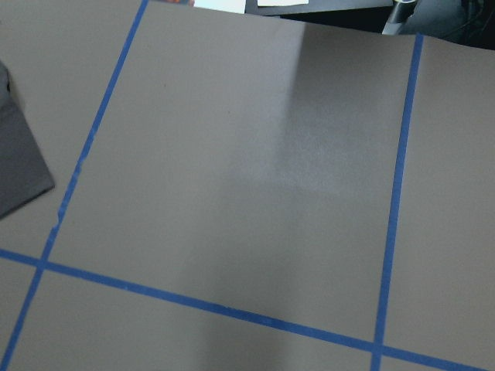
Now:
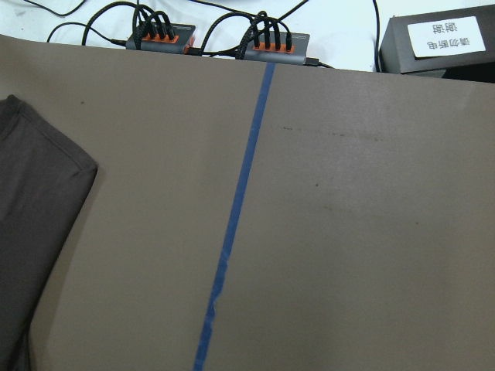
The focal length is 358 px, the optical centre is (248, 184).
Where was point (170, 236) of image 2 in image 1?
[54, 119]
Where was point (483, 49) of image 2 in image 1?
[307, 3]
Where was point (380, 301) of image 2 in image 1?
[196, 162]
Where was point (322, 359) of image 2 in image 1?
[150, 198]
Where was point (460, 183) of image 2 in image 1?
[263, 87]
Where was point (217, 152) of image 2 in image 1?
[97, 62]
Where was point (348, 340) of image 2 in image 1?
[170, 186]
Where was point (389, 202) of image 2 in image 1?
[213, 98]
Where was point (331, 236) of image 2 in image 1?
[169, 120]
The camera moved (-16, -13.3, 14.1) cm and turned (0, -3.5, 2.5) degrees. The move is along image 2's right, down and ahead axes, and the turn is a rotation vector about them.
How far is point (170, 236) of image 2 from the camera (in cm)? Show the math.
In image 1: (54, 119)
Lens distortion: small
With the camera's turn undone = (54, 119) rotated by (0, 3.5, -2.5) degrees = (79, 129)
Shift in y = 129 − 236 = -107 px
Pixels from centre = 129 − 184 = -55 px
Depth = (focal length × move down − pixels from centre × move ahead) / shift = (358 × (-13.3) − (-55) × 14.1) / (-107) = (-4761.4 − (-775.5)) / (-107) = -3985.9 / (-107) = 37.3 cm
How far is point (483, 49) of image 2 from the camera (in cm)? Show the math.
In image 1: (307, 3)
Lens distortion: small
With the camera's turn undone = (307, 3) rotated by (0, 3.5, -2.5) degrees = (322, -2)
Shift in x = 322 − 483 = -161 px
Pixels from centre = 322 − 248 = 74 px
Depth = (focal length × move right − pixels from centre × move ahead) / shift = (358 × (-16) − 74 × 14.1) / (-161) = (-5728 − 1043.4) / (-161) = -6771.4 / (-161) = 42.1 cm
